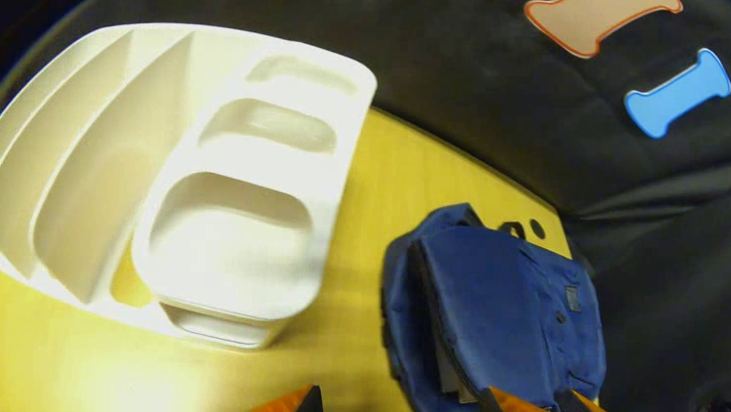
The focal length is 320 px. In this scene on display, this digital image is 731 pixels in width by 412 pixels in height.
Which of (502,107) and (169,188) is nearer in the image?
(169,188)

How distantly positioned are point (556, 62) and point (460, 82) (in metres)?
0.163

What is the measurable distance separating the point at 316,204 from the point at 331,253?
171 millimetres

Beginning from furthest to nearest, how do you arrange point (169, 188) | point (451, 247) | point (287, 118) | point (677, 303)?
point (677, 303)
point (451, 247)
point (287, 118)
point (169, 188)

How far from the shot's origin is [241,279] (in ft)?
0.521

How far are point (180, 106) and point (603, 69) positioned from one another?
57.6cm

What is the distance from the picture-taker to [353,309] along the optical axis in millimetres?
322

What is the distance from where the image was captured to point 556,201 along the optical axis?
669 mm

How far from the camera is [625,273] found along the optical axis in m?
0.654

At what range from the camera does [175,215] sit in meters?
0.162

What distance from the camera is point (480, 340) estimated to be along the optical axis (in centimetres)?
23.0

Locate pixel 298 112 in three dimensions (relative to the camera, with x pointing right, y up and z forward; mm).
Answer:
(-51, 80, 221)

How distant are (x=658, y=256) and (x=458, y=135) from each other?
683 millimetres

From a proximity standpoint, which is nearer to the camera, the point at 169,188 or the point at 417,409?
the point at 169,188

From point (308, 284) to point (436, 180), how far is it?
0.415 meters

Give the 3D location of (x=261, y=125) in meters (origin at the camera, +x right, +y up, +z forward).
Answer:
(-0.077, 0.070, 0.215)

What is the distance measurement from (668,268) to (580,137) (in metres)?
0.523

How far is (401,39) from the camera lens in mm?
417

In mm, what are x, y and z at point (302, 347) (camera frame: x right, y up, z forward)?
(-66, -151, 271)

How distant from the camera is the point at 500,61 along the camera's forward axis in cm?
40.7

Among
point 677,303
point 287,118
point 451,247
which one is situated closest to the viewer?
point 287,118

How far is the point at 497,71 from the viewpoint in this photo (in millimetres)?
424

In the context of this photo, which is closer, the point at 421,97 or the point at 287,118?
the point at 287,118
